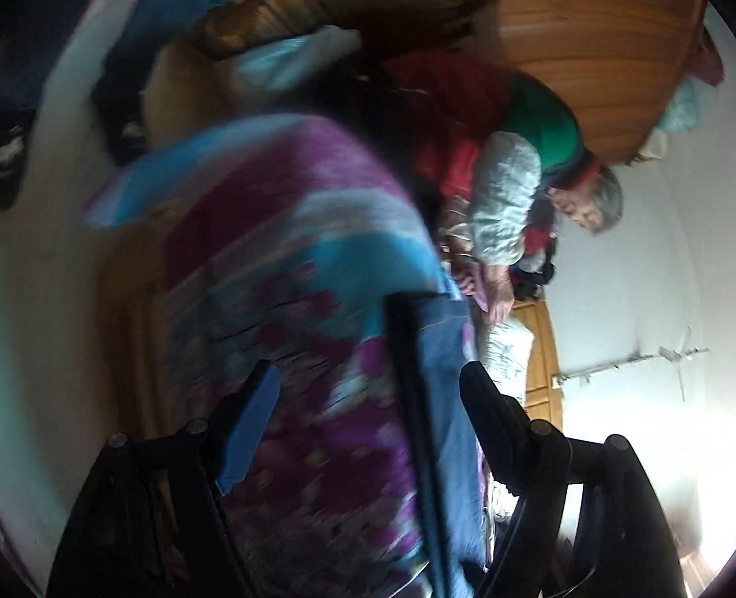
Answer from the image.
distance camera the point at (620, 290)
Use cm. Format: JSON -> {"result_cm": 156.2}
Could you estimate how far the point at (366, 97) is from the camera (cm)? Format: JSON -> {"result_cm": 52.3}
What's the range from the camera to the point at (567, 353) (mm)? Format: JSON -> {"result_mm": 1669}
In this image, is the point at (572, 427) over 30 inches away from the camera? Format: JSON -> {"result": true}
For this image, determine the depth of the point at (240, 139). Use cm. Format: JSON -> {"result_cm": 19.6}
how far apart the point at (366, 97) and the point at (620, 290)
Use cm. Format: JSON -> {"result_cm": 208.8}
